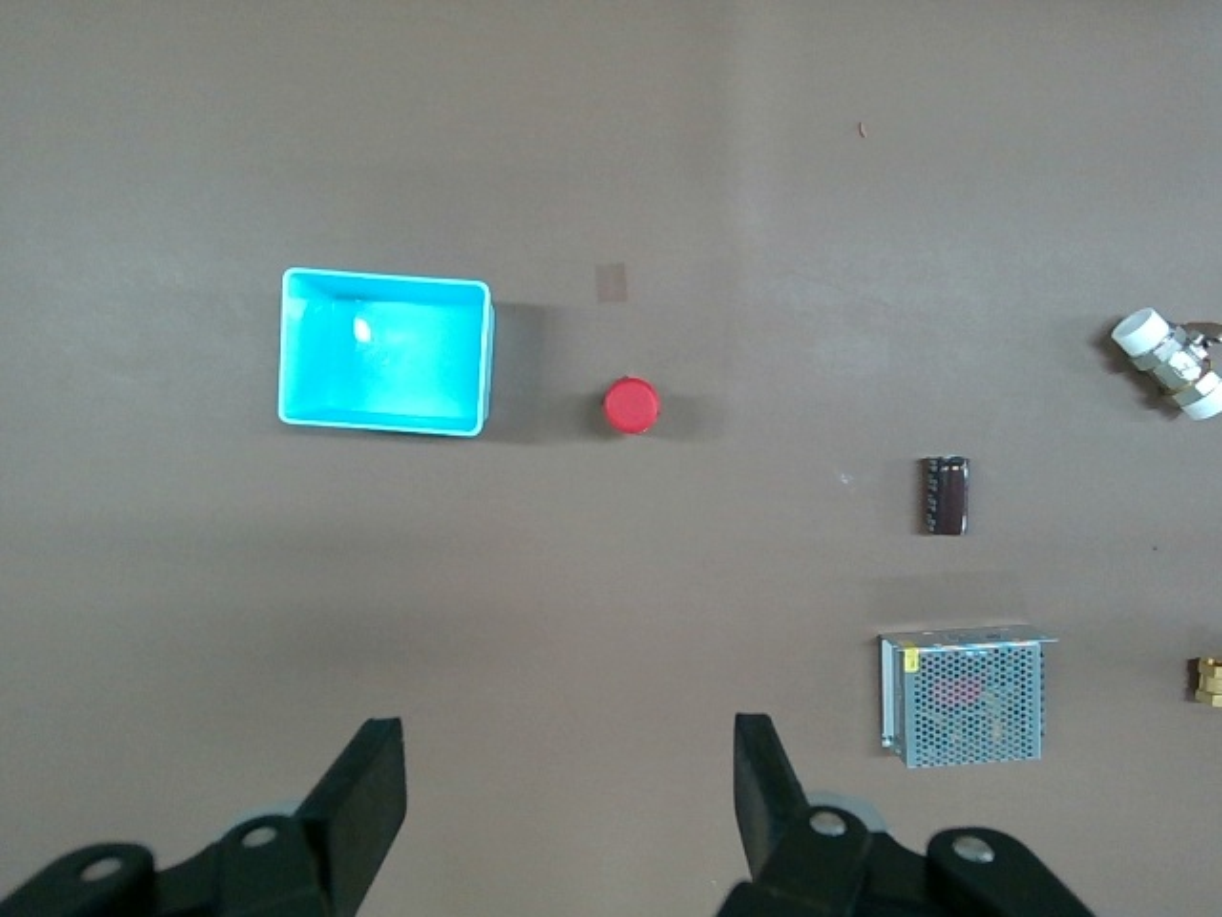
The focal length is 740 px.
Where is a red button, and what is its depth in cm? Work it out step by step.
Pixel: (631, 402)
Edges: (604, 405), (659, 405)
Apparent span = 659 - 604 = 55 px
Physical span ~ 3.9 cm
Distance from the camera = focal length * physical span / apparent span = 740 * 3.9 / 55 = 52.5 cm
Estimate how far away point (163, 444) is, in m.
0.590
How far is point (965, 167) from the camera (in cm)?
58.3
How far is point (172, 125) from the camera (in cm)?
56.9
